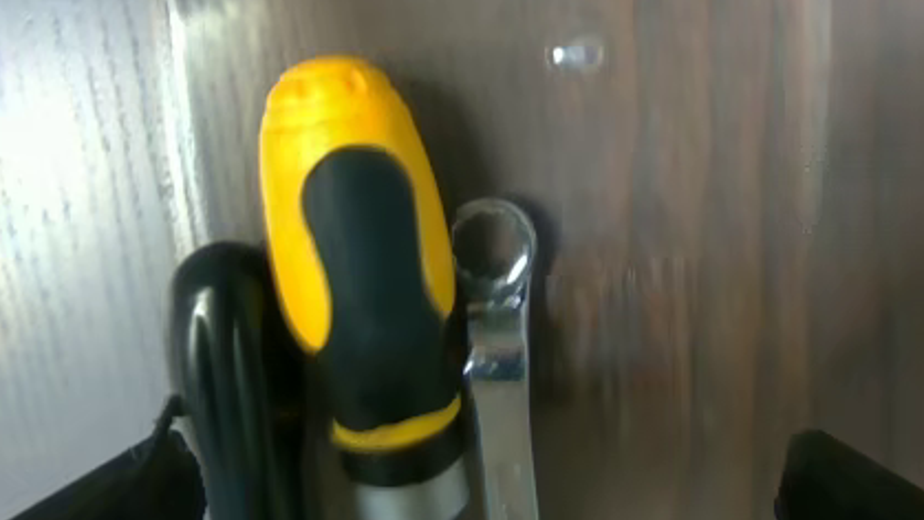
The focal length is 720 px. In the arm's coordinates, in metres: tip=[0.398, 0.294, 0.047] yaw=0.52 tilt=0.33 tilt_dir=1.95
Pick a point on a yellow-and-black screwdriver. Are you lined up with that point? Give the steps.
Yellow-and-black screwdriver: at (356, 228)
Spot straight below the gripper: (474, 388)
Gap right in the picture ≈ -0.020 m
Gap up in the picture ≈ 0.032 m
Picture right, in the arm's axes = (cos(yaw), sin(yaw)) = (cos(0.52), sin(0.52)) = (0.868, 0.497)
Picture up, in the arm's axes = (-sin(yaw), cos(yaw)) = (-0.497, 0.868)
Move = gap right × picture right + gap up × picture up = -0.020 × (0.868, 0.497) + 0.032 × (-0.497, 0.868) = (-0.033, 0.018) m
Target = tip + move = (0.398, 0.294) + (-0.033, 0.018) = (0.365, 0.312) m
Length of the move = √((-0.033)² + 0.018²) = 0.038 m
Lined up (within 0.02 m)? 0.038 ≥ 0.02, so no
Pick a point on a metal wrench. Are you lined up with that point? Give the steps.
Metal wrench: at (495, 232)
Spot straight below the gripper: (474, 388)
Gap right in the picture ≈ 0.005 m
Gap up in the picture ≈ 0.028 m
Picture right, in the arm's axes = (cos(yaw), sin(yaw)) = (cos(0.52), sin(0.52)) = (0.868, 0.497)
Picture up, in the arm's axes = (-sin(yaw), cos(yaw)) = (-0.497, 0.868)
Move = gap right × picture right + gap up × picture up = 0.005 × (0.868, 0.497) + 0.028 × (-0.497, 0.868) = (-0.010, 0.027) m
Target = tip + move = (0.398, 0.294) + (-0.010, 0.027) = (0.388, 0.321) m
Length of the move = √((-0.010)² + 0.027²) = 0.029 m
Lined up (within 0.02 m)? 0.029 ≥ 0.02, so no
